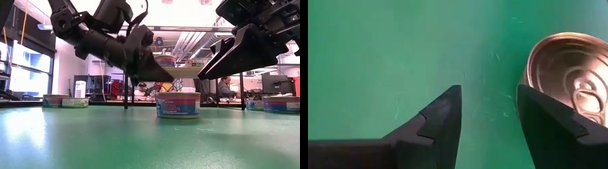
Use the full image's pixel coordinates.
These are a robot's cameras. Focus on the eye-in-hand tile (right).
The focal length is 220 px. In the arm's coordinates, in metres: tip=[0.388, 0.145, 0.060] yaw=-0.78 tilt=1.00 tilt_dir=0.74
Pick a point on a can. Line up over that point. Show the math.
Can: pixel (586, 86)
Spot straight below the gripper: (477, 135)
Offset right in the picture ≈ 0.077 m
Offset up in the picture ≈ 0.027 m
Picture right, in the arm's axes = (cos(yaw), sin(yaw)) = (cos(-0.78), sin(-0.78)) = (0.711, -0.703)
Picture up, in the arm's axes = (-sin(yaw), cos(yaw)) = (0.703, 0.711)
Move = offset right × picture right + offset up × picture up = 0.077 × (0.711, -0.703) + 0.027 × (0.703, 0.711) = (0.074, -0.035) m
Target = tip + move = (0.388, 0.145) + (0.074, -0.035) = (0.462, 0.110) m
Length of the move = √(0.074² + (-0.035)²) = 0.082 m
Lined up before moving (within 0.02 m)? 0.082 ≥ 0.02, so no
